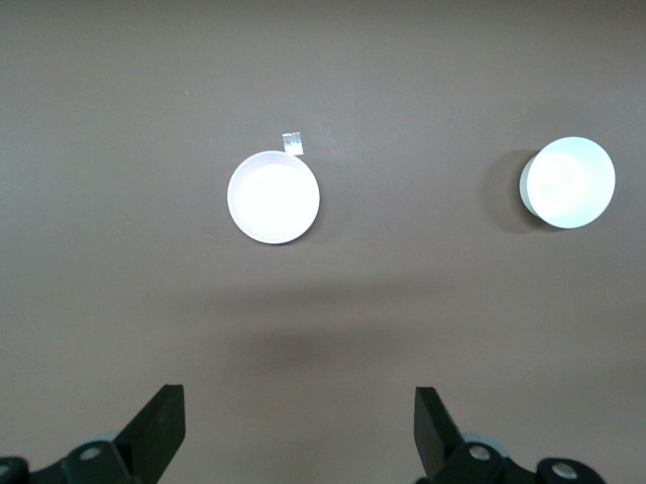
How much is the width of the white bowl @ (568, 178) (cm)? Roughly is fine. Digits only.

12

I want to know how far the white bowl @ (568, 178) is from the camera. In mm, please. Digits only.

540

